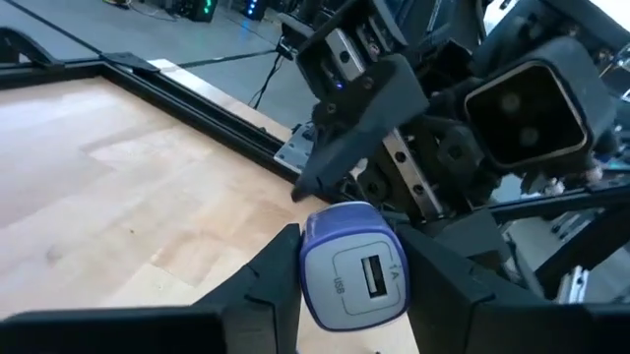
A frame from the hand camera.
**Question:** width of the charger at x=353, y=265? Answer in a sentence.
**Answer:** In reality, the charger at x=353, y=265 is 2.8 centimetres wide.

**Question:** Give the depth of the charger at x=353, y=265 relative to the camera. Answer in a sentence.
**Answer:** Along the camera's viewing axis, the charger at x=353, y=265 is 8.3 centimetres out.

